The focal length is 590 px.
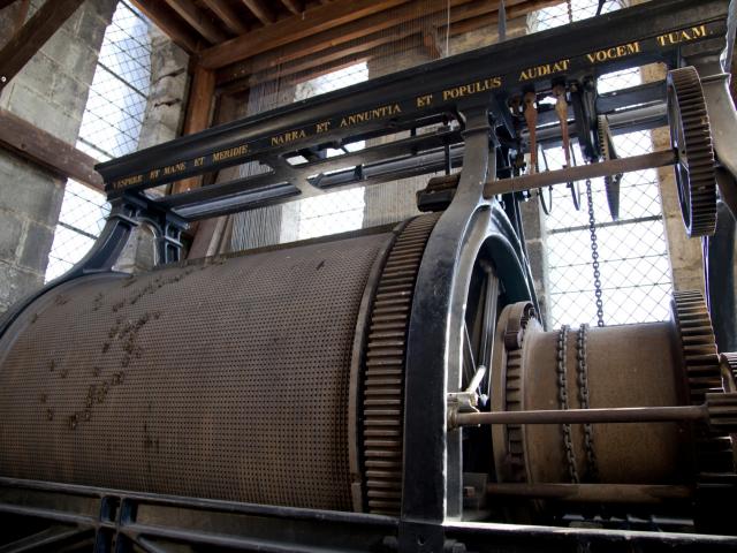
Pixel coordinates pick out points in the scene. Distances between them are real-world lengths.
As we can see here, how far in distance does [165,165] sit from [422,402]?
223 centimetres

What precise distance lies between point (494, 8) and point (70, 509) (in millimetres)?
6034

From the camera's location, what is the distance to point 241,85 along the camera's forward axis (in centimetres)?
754

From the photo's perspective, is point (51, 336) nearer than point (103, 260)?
Yes

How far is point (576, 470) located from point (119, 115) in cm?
628

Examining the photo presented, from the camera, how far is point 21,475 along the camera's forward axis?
7.48 feet

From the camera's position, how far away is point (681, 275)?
485 centimetres

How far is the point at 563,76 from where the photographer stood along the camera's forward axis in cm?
220

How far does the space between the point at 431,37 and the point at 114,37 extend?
3.53 metres

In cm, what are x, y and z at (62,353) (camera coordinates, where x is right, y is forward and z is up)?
(-125, 244, -31)

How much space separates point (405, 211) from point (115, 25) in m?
3.98

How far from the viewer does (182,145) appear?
10.1ft

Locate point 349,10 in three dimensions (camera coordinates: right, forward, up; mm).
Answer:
(-210, 6574, 2935)

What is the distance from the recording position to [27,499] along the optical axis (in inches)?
82.3

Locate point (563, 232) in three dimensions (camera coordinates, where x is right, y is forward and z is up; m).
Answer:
(1.89, 5.76, 0.43)

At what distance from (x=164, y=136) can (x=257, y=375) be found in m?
5.60

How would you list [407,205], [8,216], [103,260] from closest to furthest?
[103,260]
[8,216]
[407,205]

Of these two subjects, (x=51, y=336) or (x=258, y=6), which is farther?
(x=258, y=6)

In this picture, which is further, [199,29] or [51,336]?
[199,29]

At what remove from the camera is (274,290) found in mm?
2074

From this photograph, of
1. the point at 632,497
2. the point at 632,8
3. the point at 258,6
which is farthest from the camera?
the point at 258,6

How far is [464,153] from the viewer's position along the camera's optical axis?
2266 millimetres

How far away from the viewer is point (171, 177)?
3.13 meters
